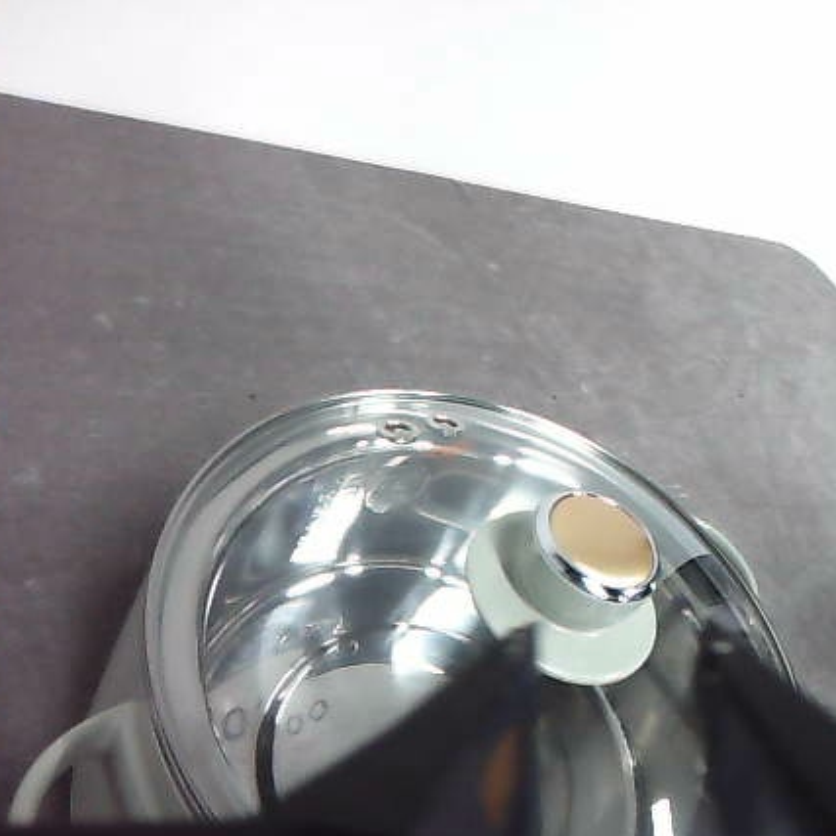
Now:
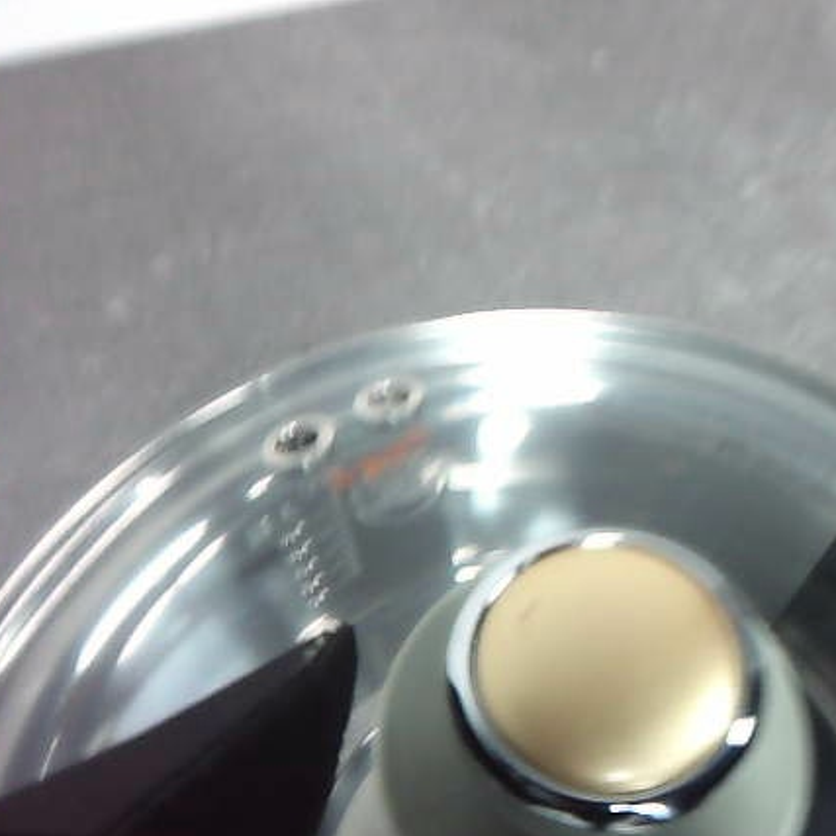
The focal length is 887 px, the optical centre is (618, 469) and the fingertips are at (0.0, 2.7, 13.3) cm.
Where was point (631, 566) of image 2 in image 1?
[613, 513]
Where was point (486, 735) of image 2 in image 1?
[556, 550]
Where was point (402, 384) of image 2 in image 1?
[452, 418]
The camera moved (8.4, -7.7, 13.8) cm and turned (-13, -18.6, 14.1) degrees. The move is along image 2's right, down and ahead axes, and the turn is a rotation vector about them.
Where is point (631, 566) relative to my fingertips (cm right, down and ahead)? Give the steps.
In image 1: (613, 513)
Lens distortion: small
Corrected for the turn = (613, 513) rotated by (13, 18.6, -14.1) degrees = (897, 270)
Disparity in y = 270 − 566 = -296 px
Pixels from centre = 270 − 469 = -199 px
Depth = (focal length × move down − pixels from centre × move ahead) ÷ disparity = (887 × (-7.7) − (-199) × 13.8) ÷ (-296) = (-6829.9 − (-2746.2)) ÷ (-296) = -4083.7 ÷ (-296) = 13.8 cm
Right of the camera = (x − centre x) × depth ÷ focal length = (631 − 618) × 13.8 ÷ 887 = 0.2 cm
Down from the camera = (y − centre y) × depth ÷ focal length = (566 − 469) × 13.8 ÷ 887 = 1.5 cm
Offset = (right, down, depth) − fingertips = (0.2, 1.5, 13.8) − (0.0, 2.7, 13.3) = (0.2, -1.2, 0.5) cm
Would the fingertips close on that exact spot? maybe
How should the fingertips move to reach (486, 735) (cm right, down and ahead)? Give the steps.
In image 1: (556, 550)
Lens distortion: small
Corrected for the turn = (556, 550) rotated by (13, 18.6, -14.1) degrees = (845, 324)
Disparity in y = 324 − 735 = -411 px
Pixels from centre = 324 − 469 = -145 px
Depth = (focal length × move down − pixels from centre × move ahead) ÷ disparity = (887 × (-7.7) − (-145) × 13.8) ÷ (-411) = (-6829.9 − (-2001)) ÷ (-411) = -4828.9 ÷ (-411) = 11.7 cm
Right of the camera = (x − centre x) × depth ÷ focal length = (486 − 618) × 11.7 ÷ 887 = -1.7 cm
Down from the camera = (y − centre y) × depth ÷ focal length = (735 − 469) × 11.7 ÷ 887 = 3.5 cm
Offset = (right, down, depth) − fingertips = (-1.7, 3.5, 11.7) − (0.0, 2.7, 13.3) = (-1.7, 0.8, -1.6) cm
Would the fingertips close on that exact spot? yes
